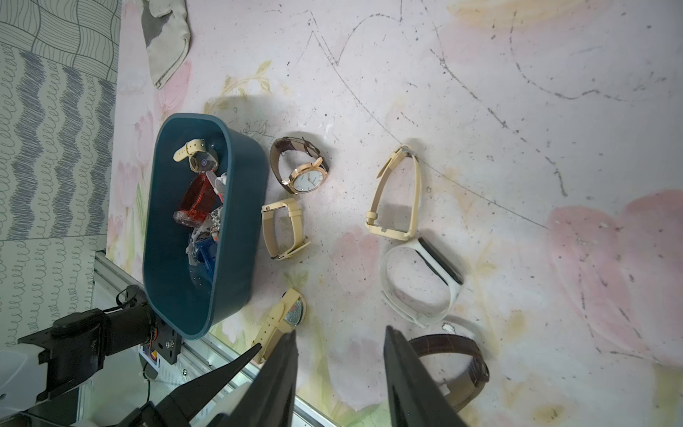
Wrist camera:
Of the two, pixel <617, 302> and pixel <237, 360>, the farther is pixel <237, 360>.
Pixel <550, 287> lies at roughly 6.8 inches from the camera.
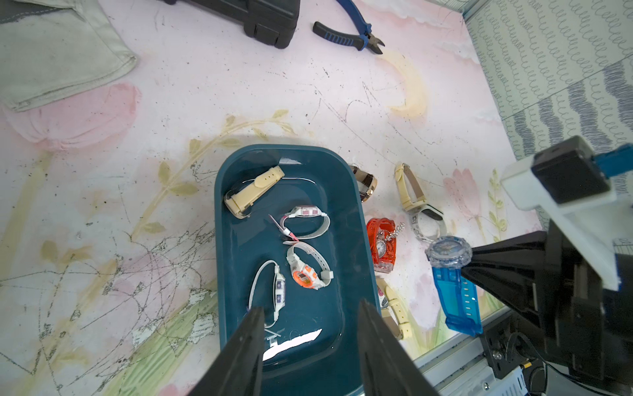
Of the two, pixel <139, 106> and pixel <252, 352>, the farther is pixel <139, 106>.
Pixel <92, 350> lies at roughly 7.8 inches from the camera.
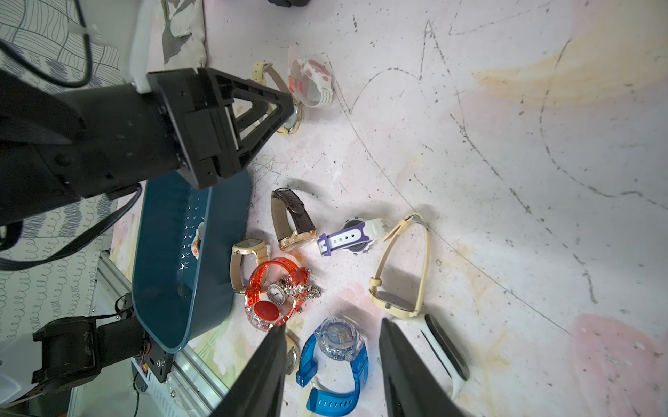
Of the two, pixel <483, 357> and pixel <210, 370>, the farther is pixel <210, 370>.
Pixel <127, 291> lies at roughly 19.7 inches from the camera.
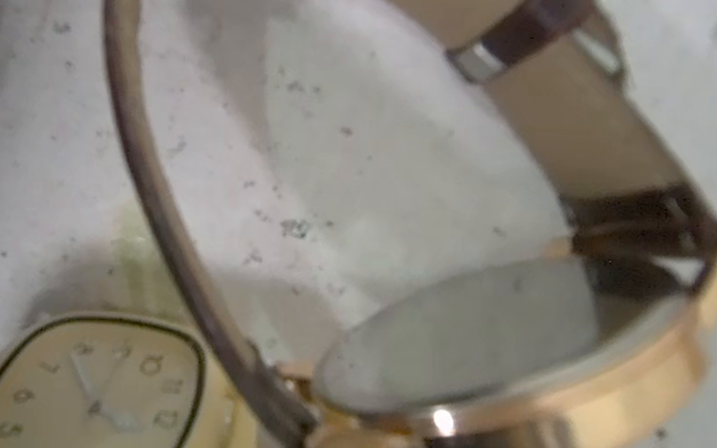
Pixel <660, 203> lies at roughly 2.8 inches from the camera.
